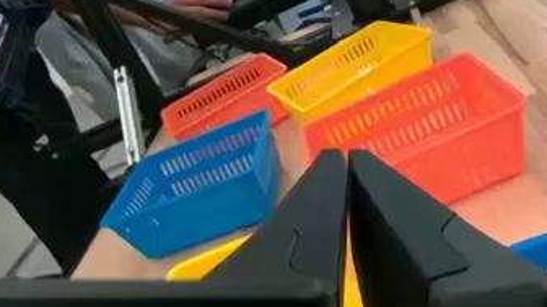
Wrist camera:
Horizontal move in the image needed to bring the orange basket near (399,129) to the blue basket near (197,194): left.
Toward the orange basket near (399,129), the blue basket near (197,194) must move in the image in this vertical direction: up.
